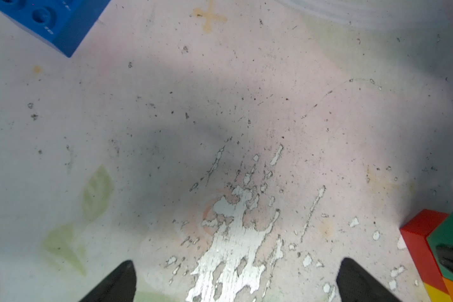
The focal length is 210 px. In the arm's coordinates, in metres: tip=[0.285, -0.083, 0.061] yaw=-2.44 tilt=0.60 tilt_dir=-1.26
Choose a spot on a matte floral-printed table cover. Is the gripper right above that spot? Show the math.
Matte floral-printed table cover: pixel (235, 227)
Where the gripper would land: (217, 225)
Offset right in the image: about 0.013 m
Offset up in the image: about -0.002 m
Image right, in the arm's axes = (cos(yaw), sin(yaw)) = (cos(-2.44), sin(-2.44)) = (-0.764, -0.645)
Image up, in the arm's axes = (-sin(yaw), cos(yaw)) = (0.645, -0.764)
Move = offset right * image right + offset up * image up = 0.013 * (-0.764, -0.645) + (-0.002) * (0.645, -0.764) = (-0.011, -0.007) m
New position = tip + move = (0.285, -0.083) + (-0.011, -0.007) = (0.274, -0.090) m
Length of the move = sqrt((-0.011)^2 + (-0.007)^2) = 0.013 m
Lined up (within 0.02 m)? 0.013 < 0.02, so yes
